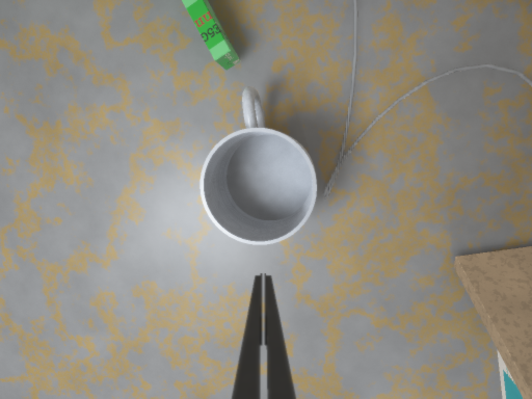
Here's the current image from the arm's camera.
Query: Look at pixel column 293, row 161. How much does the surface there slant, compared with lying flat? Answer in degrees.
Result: 0°.
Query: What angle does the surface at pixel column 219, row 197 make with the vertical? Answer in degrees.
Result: 1°.
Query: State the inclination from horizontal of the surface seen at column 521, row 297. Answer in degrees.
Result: 60°.
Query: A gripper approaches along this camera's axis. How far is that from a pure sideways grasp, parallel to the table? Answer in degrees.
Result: 77°.
